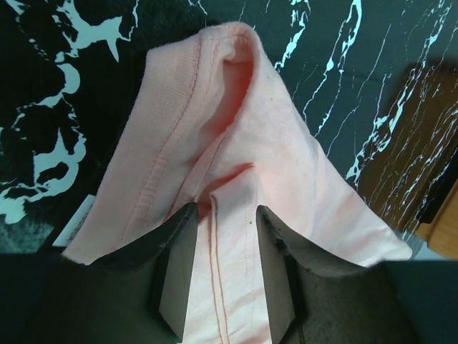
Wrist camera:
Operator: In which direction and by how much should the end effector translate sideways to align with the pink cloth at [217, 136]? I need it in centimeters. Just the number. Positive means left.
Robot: 0.5
